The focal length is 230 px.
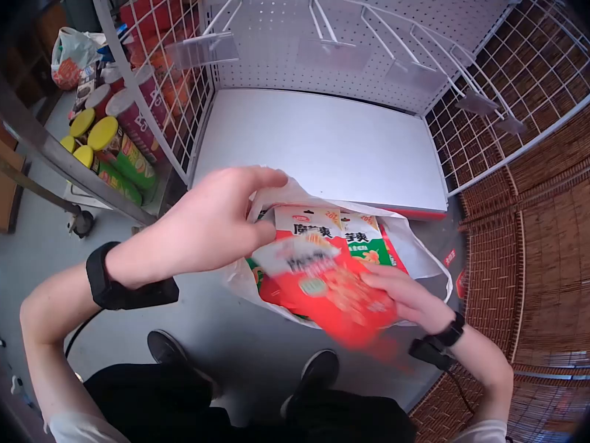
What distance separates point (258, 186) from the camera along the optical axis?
0.180m

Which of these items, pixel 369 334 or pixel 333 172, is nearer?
pixel 369 334

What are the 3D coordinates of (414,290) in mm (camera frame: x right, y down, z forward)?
(180, 104, 296)

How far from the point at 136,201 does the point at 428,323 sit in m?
0.604

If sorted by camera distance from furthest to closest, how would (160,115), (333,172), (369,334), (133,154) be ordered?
(333,172) > (160,115) > (133,154) > (369,334)

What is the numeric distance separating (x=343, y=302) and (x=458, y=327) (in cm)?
19.8

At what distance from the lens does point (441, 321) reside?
0.269 m

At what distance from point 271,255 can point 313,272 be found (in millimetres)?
81

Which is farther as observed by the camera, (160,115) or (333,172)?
(333,172)

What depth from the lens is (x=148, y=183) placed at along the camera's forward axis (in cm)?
45.1

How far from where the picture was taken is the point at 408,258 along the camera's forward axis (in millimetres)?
479

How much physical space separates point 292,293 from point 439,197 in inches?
20.82

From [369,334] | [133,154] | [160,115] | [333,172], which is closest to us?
[369,334]

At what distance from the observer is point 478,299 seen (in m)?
0.554

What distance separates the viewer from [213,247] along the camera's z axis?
144mm

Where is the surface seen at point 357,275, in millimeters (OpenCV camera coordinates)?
(98, 85, 338)

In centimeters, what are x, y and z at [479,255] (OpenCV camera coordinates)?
(65.8, 12.2, 60.5)

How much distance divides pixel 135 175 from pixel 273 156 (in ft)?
1.084

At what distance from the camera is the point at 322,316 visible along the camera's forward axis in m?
0.254

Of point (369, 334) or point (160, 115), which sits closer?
point (369, 334)

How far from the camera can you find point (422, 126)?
66.2 centimetres

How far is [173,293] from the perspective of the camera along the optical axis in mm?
190

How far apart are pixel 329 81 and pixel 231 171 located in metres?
0.567
